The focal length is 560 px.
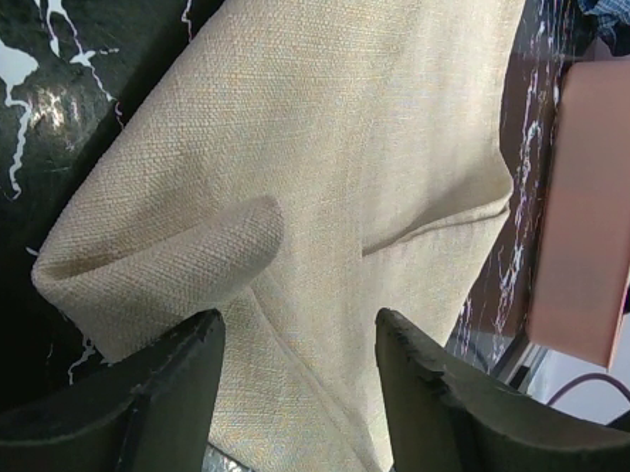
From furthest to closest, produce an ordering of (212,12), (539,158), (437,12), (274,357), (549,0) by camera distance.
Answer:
(539,158), (549,0), (437,12), (274,357), (212,12)

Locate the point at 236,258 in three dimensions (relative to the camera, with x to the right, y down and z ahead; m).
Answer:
(-0.018, 0.005, 0.125)

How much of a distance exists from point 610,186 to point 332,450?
42.5 centimetres

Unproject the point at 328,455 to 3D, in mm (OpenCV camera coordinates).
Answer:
(5, 76, 190)

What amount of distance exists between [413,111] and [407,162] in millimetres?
22

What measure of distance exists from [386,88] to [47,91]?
138 mm

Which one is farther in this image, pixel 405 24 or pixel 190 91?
pixel 405 24

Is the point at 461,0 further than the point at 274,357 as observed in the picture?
Yes

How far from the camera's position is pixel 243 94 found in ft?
0.474

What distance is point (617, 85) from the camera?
1.590 feet

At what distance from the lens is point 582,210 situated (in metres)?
0.524

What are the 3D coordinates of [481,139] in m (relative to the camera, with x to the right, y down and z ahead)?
(0.090, -0.052, 0.303)

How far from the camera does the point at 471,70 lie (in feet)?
0.913

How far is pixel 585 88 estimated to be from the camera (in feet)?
1.644

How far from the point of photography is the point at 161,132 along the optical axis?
0.411ft

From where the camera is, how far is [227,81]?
139mm

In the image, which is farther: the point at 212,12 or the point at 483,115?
the point at 483,115

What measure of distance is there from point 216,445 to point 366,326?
92 mm

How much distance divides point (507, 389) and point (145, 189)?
8.6cm

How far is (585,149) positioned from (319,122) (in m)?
0.412

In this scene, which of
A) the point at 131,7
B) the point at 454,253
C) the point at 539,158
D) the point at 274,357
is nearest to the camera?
the point at 131,7

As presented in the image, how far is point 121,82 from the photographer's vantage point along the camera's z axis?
121mm

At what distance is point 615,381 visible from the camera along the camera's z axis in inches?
29.47
